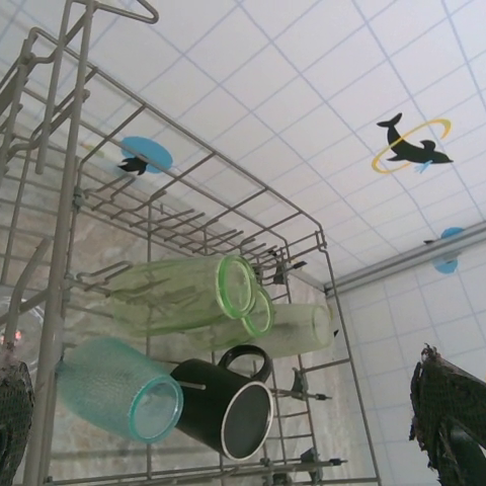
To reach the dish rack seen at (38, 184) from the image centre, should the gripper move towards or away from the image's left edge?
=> Towards.
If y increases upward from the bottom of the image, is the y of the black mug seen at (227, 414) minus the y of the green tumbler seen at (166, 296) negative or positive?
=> Negative.
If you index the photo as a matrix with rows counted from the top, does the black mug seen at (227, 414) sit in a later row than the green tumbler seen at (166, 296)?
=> Yes.
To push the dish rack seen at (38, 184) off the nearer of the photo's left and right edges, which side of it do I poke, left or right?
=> Right.
